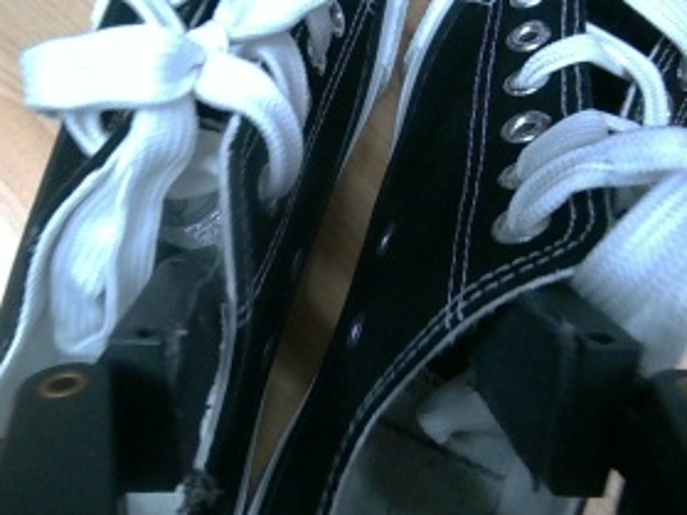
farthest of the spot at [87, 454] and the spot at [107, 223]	spot at [107, 223]
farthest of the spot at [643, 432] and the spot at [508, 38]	spot at [508, 38]
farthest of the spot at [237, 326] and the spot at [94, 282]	spot at [94, 282]
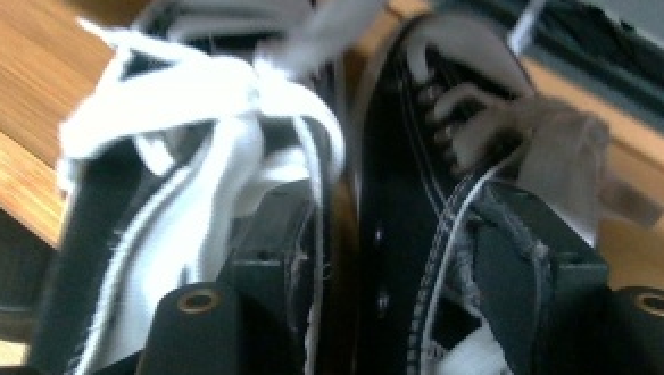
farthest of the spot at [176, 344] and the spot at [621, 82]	spot at [621, 82]
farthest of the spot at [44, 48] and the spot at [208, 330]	spot at [44, 48]
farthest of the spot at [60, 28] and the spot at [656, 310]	spot at [60, 28]
